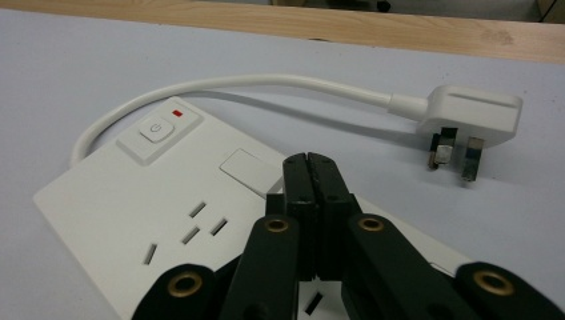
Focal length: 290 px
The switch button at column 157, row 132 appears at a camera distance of 5.6 inches.
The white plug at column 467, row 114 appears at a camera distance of 4.9 inches.
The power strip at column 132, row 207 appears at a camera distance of 4.7 inches.
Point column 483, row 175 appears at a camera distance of 5.5 inches.
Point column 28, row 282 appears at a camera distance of 5.1 inches.
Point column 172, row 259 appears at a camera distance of 4.1 inches.
